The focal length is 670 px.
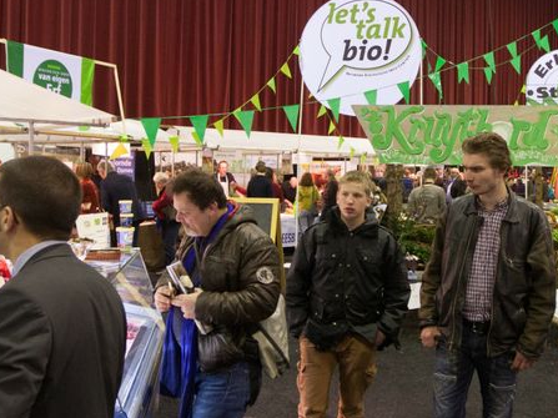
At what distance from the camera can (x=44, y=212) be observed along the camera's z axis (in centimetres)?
126

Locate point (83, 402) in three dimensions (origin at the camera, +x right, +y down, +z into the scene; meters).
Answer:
(-0.36, 0.35, 1.20)

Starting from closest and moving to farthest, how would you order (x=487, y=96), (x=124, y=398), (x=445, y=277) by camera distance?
(x=124, y=398) → (x=445, y=277) → (x=487, y=96)

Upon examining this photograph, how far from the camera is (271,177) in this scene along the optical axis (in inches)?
395

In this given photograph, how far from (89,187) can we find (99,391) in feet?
19.5

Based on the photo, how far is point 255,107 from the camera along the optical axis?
12490 mm

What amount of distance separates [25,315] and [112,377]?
27 cm

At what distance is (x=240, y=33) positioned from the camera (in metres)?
12.0

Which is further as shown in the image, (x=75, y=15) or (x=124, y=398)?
(x=75, y=15)

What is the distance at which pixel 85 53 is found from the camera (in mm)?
9763

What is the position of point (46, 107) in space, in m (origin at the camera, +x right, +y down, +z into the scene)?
(-1.74, -0.75, 4.99)

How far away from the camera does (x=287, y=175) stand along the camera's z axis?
475 inches

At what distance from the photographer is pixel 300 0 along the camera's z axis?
12.8 metres

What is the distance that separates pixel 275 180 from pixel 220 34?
2.73 meters

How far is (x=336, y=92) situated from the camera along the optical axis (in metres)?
5.68

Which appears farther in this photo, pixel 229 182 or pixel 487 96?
pixel 487 96

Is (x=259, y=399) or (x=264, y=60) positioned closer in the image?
(x=259, y=399)

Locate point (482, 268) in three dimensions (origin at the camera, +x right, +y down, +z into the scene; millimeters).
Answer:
(749, 221, 2478)

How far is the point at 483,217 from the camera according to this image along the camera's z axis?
2506 mm

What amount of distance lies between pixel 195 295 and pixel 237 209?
0.35 m

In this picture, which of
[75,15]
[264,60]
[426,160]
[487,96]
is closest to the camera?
[426,160]

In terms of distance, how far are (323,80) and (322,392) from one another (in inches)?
131

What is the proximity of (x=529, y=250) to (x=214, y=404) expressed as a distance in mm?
1256
